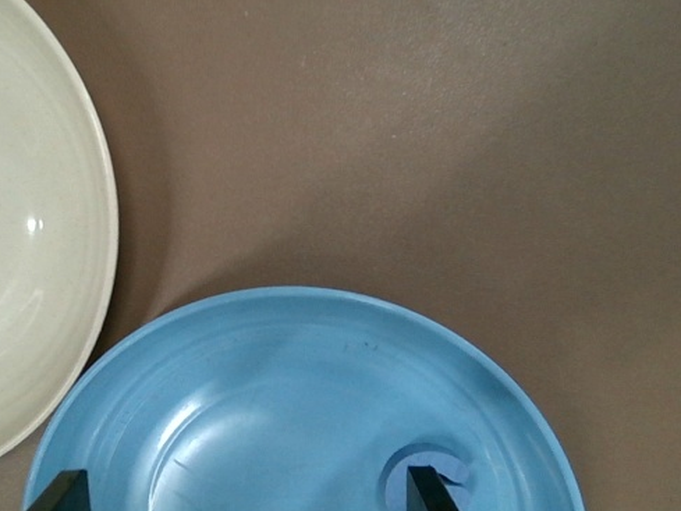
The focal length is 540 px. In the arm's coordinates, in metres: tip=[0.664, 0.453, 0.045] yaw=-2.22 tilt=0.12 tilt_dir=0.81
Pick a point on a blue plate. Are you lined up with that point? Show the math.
Blue plate: at (254, 414)
Where the gripper would land: (266, 425)
Offset right in the picture ≈ -0.004 m
Offset up in the picture ≈ 0.004 m
Picture right, in the arm's axes = (cos(yaw), sin(yaw)) = (cos(-2.22), sin(-2.22)) = (-0.605, -0.797)
Picture up, in the arm's axes = (-sin(yaw), cos(yaw)) = (0.797, -0.605)
Move = offset right × picture right + offset up × picture up = -0.004 × (-0.605, -0.797) + 0.004 × (0.797, -0.605) = (0.006, 0.001) m
Goal = tip + move = (0.664, 0.453) + (0.006, 0.001) = (0.670, 0.454) m
Length of the move = √(0.006² + 0.001²) = 0.006 m
Lined up (within 0.02 m)? 0.006 < 0.02, so yes
